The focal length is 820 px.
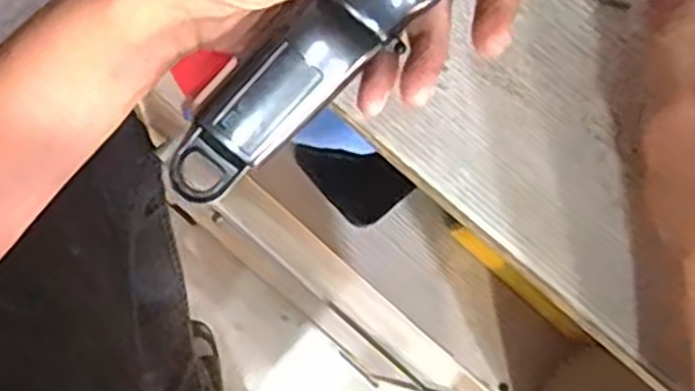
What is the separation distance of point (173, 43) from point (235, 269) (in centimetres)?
88.5

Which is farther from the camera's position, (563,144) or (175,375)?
(175,375)

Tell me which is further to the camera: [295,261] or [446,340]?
[295,261]

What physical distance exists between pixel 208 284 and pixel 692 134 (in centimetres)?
93.8

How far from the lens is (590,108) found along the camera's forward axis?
351mm

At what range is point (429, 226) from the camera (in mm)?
611

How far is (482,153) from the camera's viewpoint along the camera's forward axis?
13.46 inches

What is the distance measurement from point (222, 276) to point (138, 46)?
0.882m

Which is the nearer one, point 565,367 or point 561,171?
point 561,171

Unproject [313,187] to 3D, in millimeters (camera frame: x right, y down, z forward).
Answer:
(-26, -6, 595)

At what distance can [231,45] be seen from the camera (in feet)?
1.040

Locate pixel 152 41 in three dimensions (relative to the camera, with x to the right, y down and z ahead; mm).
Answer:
(-75, -59, 306)

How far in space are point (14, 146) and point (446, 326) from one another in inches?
14.28

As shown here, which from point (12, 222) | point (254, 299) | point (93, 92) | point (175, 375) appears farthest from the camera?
point (254, 299)

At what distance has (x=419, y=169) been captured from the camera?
1.113 ft

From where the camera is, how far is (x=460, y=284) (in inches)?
23.83

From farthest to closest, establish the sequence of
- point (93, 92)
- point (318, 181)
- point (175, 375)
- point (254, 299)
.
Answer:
point (254, 299) > point (175, 375) > point (318, 181) > point (93, 92)

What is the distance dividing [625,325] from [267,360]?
2.915ft

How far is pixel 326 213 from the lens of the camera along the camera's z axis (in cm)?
59.7

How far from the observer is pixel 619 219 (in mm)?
348

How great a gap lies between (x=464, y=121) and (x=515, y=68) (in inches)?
1.26

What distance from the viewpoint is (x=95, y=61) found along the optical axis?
0.308m

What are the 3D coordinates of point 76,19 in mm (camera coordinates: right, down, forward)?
(-102, -66, 295)
